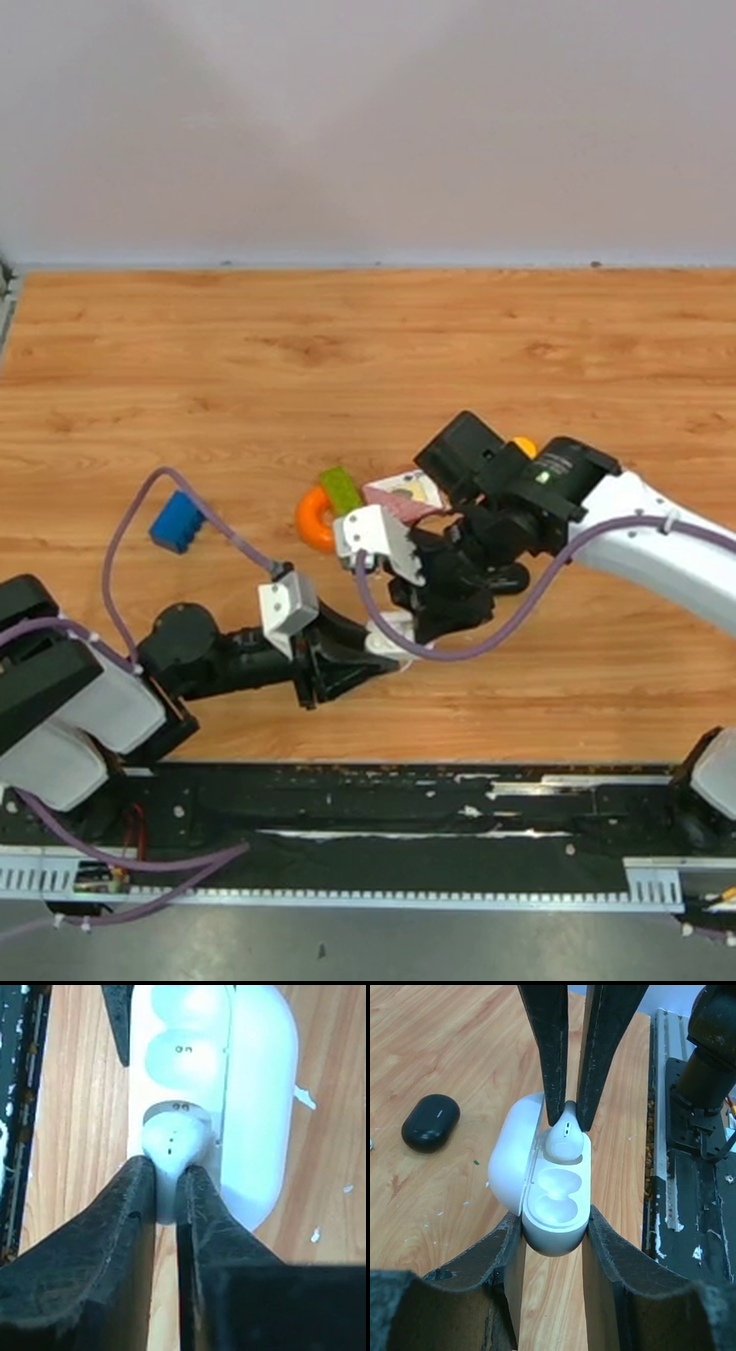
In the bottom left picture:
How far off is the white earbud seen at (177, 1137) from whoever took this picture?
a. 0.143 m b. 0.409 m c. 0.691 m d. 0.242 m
a
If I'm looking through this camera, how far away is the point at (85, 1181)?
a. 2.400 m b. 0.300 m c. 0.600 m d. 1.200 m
b
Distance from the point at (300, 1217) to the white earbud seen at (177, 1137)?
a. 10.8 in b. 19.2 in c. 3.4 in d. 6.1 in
d
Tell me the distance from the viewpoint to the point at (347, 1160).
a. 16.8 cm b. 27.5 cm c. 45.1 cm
b
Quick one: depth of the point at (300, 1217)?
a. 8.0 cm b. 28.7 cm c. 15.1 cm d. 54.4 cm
b
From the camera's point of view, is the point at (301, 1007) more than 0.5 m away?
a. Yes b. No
b
